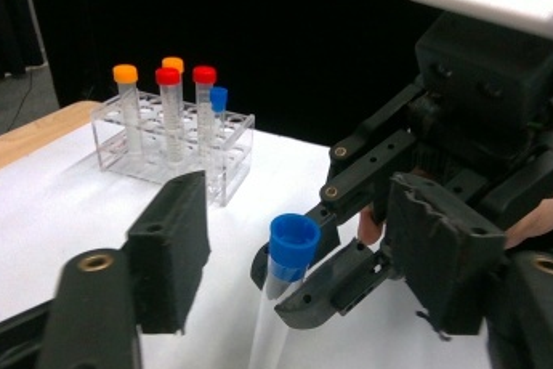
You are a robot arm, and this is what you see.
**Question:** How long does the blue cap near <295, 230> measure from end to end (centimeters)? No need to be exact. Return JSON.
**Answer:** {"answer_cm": 2}

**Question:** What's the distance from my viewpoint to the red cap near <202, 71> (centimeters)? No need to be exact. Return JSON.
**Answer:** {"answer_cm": 33}

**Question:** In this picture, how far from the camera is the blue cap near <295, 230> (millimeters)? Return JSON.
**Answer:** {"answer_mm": 121}

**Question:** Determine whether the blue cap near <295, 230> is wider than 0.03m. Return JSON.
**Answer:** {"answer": false}

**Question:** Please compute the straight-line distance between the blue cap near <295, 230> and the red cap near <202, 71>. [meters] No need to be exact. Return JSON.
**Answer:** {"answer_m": 0.26}

